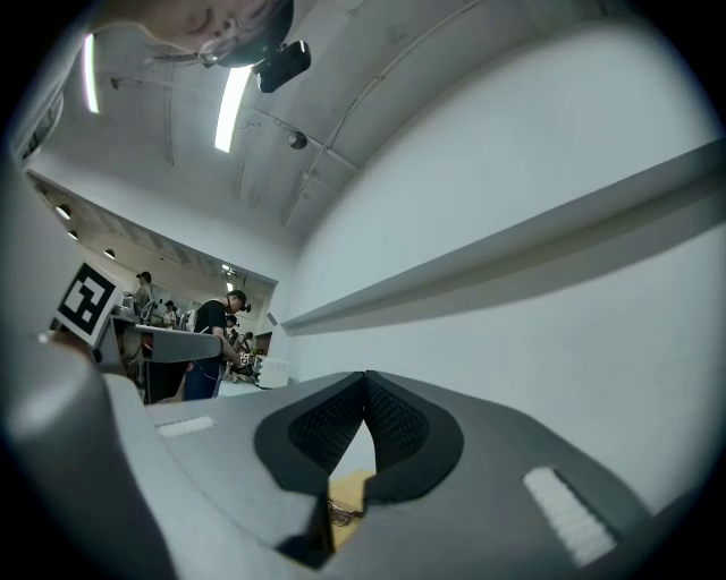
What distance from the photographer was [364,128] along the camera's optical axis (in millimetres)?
1259

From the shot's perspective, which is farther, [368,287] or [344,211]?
[344,211]

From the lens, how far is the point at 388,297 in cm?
87.6

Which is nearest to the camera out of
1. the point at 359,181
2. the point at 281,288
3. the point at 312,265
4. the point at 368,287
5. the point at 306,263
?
the point at 368,287

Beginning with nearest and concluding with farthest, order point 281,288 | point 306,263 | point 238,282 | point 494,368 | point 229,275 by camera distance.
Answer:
1. point 494,368
2. point 306,263
3. point 281,288
4. point 229,275
5. point 238,282

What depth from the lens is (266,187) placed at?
216.0 cm

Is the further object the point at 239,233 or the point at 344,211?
the point at 239,233

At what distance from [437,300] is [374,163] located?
136.8cm

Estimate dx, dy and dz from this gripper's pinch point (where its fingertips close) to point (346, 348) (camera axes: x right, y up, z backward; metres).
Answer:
(-0.110, -0.332, -0.925)

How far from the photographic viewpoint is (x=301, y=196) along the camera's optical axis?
2.080 m

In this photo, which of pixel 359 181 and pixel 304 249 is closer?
pixel 359 181

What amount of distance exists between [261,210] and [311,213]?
982mm

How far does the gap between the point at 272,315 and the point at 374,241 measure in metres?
2.000

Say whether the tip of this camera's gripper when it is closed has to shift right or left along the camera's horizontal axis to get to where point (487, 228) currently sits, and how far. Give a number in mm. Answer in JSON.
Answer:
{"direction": "right", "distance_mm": 346}

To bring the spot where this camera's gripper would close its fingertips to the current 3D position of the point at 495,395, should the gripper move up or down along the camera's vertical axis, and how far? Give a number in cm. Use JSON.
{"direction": "down", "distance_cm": 26.0}

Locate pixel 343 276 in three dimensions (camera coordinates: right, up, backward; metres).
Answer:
(-0.133, 0.061, -1.025)

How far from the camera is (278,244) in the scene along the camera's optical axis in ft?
8.310

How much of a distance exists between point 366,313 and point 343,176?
5.415ft

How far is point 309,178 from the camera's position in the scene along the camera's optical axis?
171.8cm

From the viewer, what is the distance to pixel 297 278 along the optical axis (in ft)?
6.938

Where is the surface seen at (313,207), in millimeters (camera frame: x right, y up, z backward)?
(-734, 1131, -2257)

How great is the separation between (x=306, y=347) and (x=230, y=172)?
2.879 meters

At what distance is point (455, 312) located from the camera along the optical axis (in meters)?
0.569

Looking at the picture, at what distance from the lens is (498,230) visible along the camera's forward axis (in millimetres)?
374

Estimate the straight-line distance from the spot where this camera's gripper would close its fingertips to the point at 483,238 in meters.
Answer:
0.486

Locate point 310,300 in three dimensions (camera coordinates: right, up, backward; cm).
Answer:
(-45.9, -11.5, -138.8)

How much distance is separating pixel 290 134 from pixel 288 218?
4.678 feet
